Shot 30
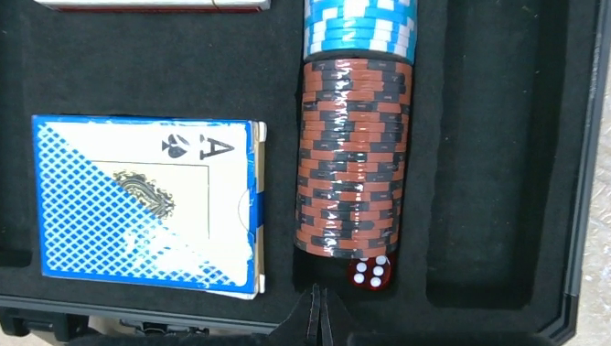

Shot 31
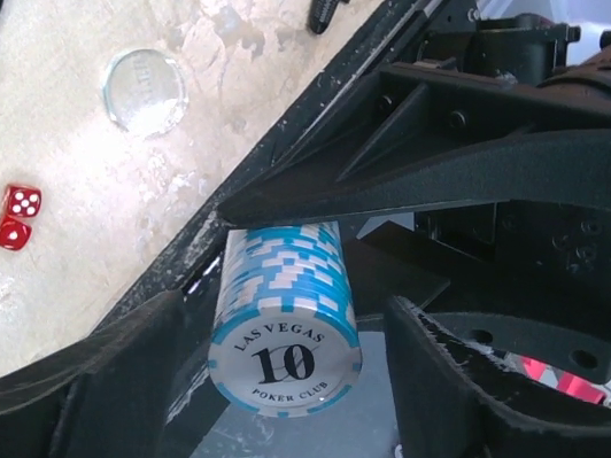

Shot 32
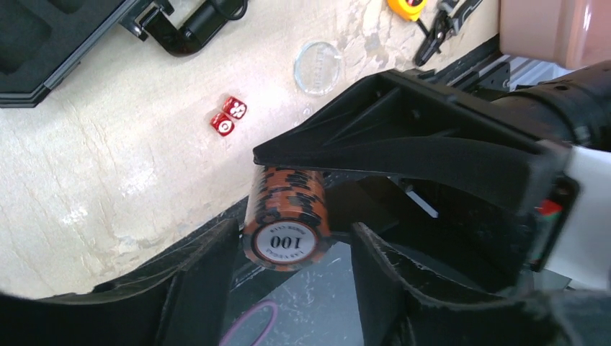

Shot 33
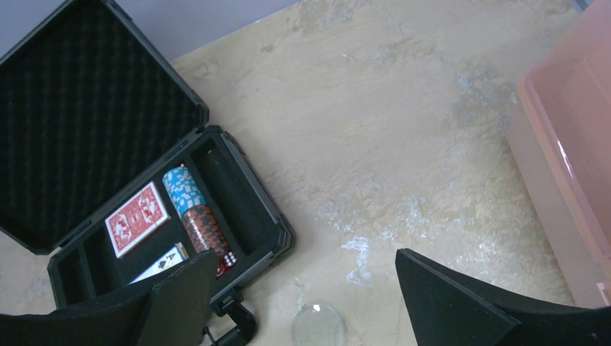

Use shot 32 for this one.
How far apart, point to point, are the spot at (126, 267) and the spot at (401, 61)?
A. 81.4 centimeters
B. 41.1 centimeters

B.

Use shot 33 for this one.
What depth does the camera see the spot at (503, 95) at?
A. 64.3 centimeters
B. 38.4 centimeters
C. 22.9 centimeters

B.

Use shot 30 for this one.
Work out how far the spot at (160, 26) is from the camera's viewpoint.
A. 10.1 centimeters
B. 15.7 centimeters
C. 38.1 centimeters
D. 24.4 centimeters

B.

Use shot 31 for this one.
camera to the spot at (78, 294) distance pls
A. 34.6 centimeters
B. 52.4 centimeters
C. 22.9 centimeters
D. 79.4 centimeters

A.

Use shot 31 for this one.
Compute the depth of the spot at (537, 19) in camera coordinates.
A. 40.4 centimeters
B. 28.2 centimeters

A.

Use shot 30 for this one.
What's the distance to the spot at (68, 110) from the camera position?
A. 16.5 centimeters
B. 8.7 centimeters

A.

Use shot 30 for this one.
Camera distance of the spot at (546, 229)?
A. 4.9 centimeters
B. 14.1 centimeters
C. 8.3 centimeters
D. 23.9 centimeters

B.

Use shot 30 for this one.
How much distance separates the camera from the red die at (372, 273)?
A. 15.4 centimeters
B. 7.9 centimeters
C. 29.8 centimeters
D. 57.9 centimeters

A.

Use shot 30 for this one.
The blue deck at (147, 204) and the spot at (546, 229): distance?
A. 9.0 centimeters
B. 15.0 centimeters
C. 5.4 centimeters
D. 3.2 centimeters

B.

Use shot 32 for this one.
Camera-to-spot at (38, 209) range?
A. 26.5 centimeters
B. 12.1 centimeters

A.

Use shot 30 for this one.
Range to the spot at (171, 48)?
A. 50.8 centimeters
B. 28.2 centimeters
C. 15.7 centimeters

C.

